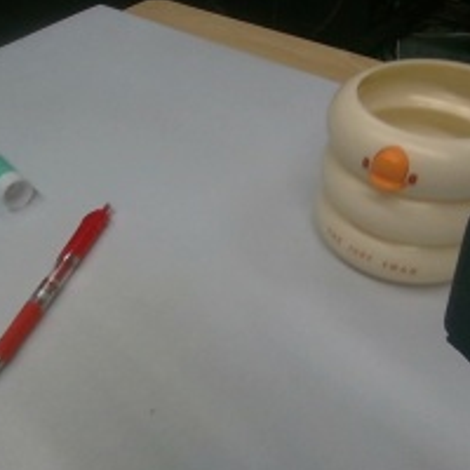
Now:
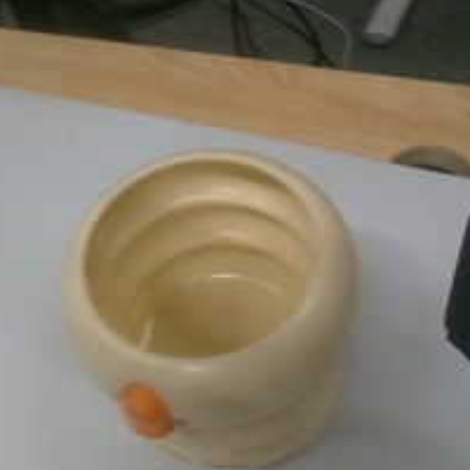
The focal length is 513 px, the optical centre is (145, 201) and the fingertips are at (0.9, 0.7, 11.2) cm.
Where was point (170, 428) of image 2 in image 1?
[401, 185]
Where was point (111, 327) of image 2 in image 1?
[375, 120]
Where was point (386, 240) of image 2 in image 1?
out of view
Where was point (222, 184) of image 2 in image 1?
[436, 96]
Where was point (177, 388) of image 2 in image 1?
[419, 152]
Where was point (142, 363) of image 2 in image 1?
[398, 134]
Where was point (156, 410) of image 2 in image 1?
[402, 163]
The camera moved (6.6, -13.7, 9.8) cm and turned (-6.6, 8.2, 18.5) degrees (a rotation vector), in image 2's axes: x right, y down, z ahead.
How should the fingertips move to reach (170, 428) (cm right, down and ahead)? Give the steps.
Same point in image 1: (401, 185)
Lens distortion: small
Corrected for the turn = (401, 185) rotated by (6.6, -8.2, -18.5) degrees = (293, 63)
Disparity in y = 63 − 428 = -365 px
Pixels from centre = 63 − 201 = -138 px
Depth = (focal length × move down − pixels from centre × move ahead) / disparity = (513 × (-13.7) − (-138) × 9.8) / (-365) = (-7028.1 − (-1352.4)) / (-365) = -5675.7 / (-365) = 15.5 cm
Right of the camera = (x − centre x) × depth / focal length = (170 − 145) × 15.5 / 513 = 0.8 cm
Down from the camera = (y − centre y) × depth / focal length = (428 − 201) × 15.5 / 513 = 6.9 cm
Offset = (right, down, depth) − fingertips = (0.8, 6.9, 15.5) − (0.9, 0.7, 11.2) = (-0.1, 6.2, 4.3) cm
Is that point where the fingertips would close? no
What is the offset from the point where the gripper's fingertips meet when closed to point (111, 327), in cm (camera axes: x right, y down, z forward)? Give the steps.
Same point in image 1: (375, 120)
Lens distortion: small
Corrected for the turn = (375, 120) rotated by (6.6, -8.2, -18.5) degrees = (253, 7)
Disparity in y = 7 − 327 = -320 px
Pixels from centre = 7 − 201 = -194 px
Depth = (focal length × move down − pixels from centre × move ahead) / disparity = (513 × (-13.7) − (-194) × 9.8) / (-320) = (-7028.1 − (-1901.2)) / (-320) = -5126.9 / (-320) = 16.0 cm
Right of the camera = (x − centre x) × depth / focal length = (111 − 145) × 16.0 / 513 = -1.1 cm
Down from the camera = (y − centre y) × depth / focal length = (327 − 201) × 16.0 / 513 = 3.9 cm
Offset = (right, down, depth) − fingertips = (-1.1, 3.9, 16.0) − (0.9, 0.7, 11.2) = (-2.0, 3.2, 4.8) cm
Is that point where the fingertips would close? no
